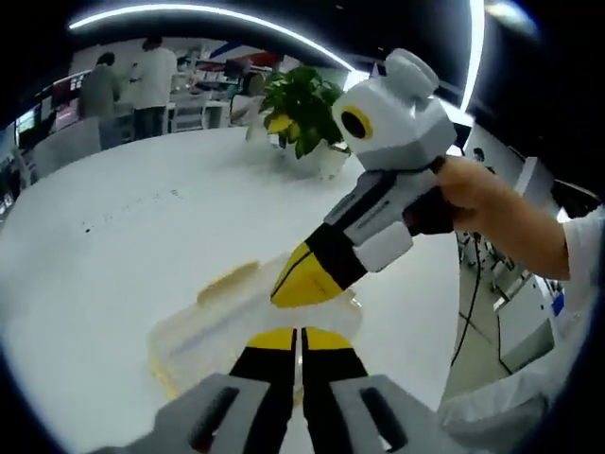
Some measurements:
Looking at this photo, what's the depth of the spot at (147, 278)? approx. 20.0 centimetres
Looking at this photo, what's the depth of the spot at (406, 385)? approx. 17.0 centimetres
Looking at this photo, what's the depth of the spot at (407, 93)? approx. 8.3 centimetres
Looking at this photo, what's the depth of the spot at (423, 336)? approx. 23.4 centimetres
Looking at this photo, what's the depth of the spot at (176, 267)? approx. 23.0 centimetres
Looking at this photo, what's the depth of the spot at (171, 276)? approx. 21.6 centimetres
